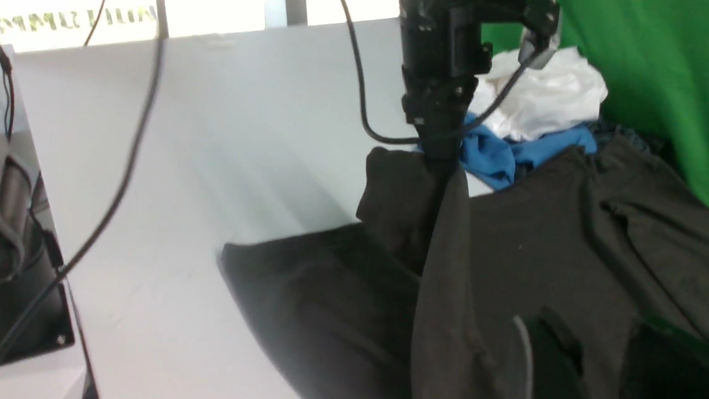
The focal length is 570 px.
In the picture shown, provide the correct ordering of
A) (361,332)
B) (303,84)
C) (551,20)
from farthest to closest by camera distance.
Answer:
(303,84), (361,332), (551,20)

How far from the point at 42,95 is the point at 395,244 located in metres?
0.596

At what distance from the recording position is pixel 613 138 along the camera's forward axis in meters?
0.729

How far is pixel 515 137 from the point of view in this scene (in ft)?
2.522

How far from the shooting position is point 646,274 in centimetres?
60.8

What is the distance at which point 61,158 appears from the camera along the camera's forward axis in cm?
70.2

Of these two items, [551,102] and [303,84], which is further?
[303,84]

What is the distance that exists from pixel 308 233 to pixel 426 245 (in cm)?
16.8

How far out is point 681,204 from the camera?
68.4 cm

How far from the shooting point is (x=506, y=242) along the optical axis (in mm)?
638

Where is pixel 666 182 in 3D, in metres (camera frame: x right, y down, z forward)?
(0.388, -0.021, 0.694)

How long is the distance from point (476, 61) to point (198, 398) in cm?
34.3

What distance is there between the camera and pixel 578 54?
0.806 metres

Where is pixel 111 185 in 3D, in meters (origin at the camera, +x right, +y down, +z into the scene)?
(-0.278, -0.016, 0.668)

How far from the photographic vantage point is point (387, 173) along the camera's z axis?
51.0cm

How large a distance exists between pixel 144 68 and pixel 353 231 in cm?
50.1

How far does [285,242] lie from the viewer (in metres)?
0.605

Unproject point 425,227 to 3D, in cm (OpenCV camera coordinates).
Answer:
(6.3, 2.5, 49.7)

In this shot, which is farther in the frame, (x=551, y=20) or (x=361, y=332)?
(x=361, y=332)

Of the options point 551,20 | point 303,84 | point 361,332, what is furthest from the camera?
point 303,84

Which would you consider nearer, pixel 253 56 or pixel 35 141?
pixel 35 141

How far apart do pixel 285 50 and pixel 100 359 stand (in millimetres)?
679

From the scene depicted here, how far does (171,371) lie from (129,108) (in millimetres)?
463
